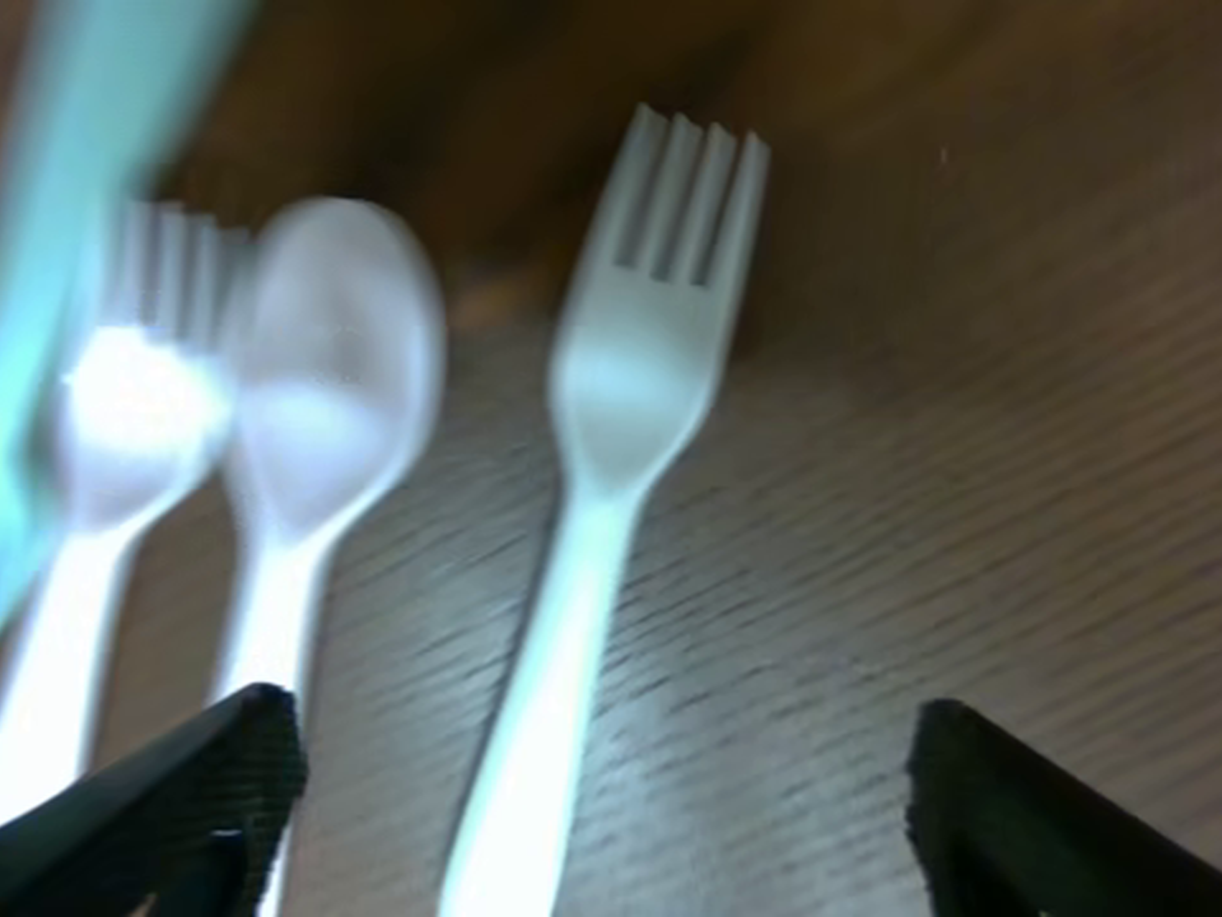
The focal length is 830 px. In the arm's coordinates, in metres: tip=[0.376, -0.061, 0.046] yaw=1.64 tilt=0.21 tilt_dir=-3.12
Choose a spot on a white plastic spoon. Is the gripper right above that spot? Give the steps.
White plastic spoon: at (339, 352)
Going straight down, the gripper lands at: (599, 582)
Gap right in the picture ≈ -0.044 m
Gap up in the picture ≈ 0.042 m
Picture right, in the arm's axes = (cos(yaw), sin(yaw)) = (cos(1.64), sin(1.64)) = (-0.069, 0.998)
Picture up, in the arm's axes = (-sin(yaw), cos(yaw)) = (-0.998, -0.069)
Move = gap right · picture right + gap up · picture up = -0.044 · (-0.069, 0.998) + 0.042 · (-0.998, -0.069) = (-0.039, -0.047) m
New position = tip + move = (0.376, -0.061) + (-0.039, -0.047) = (0.337, -0.108) m
Length of the move = √((-0.039)² + (-0.047)²) = 0.061 m
Lined up (within 0.02 m)? 0.061 ≥ 0.02, so no
